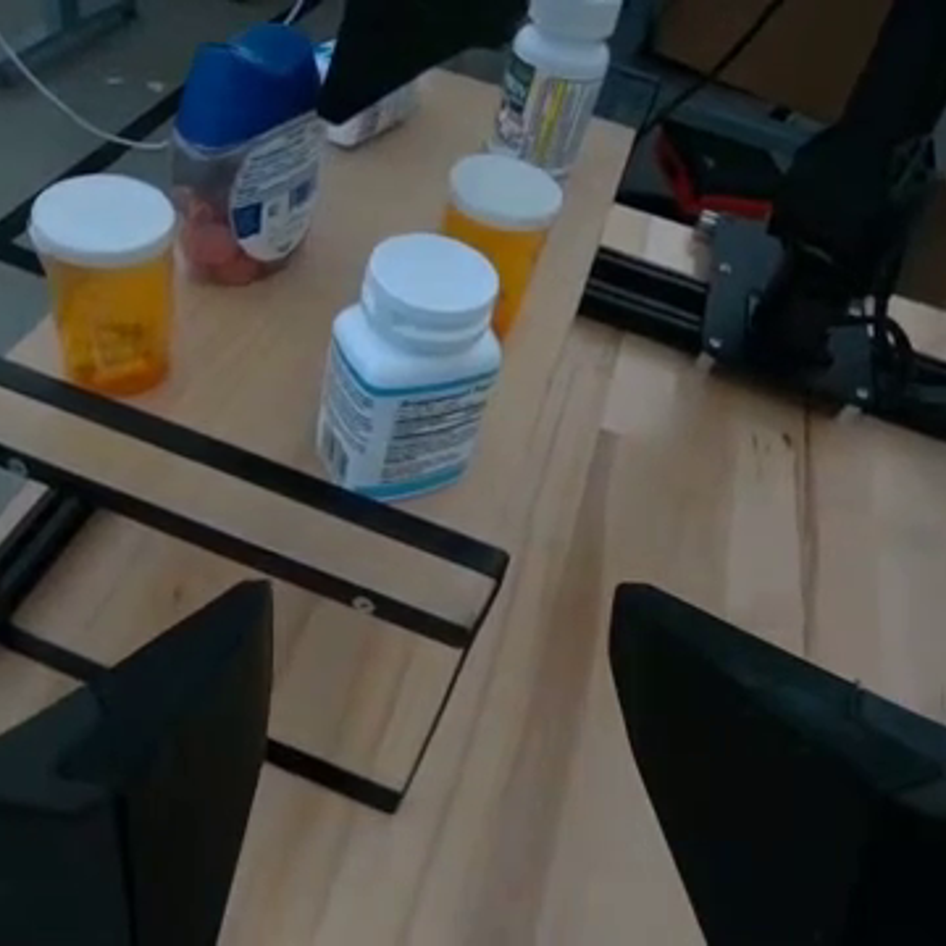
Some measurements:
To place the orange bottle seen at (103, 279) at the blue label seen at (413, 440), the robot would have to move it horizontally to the right in the image.
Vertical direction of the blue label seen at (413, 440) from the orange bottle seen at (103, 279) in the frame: down
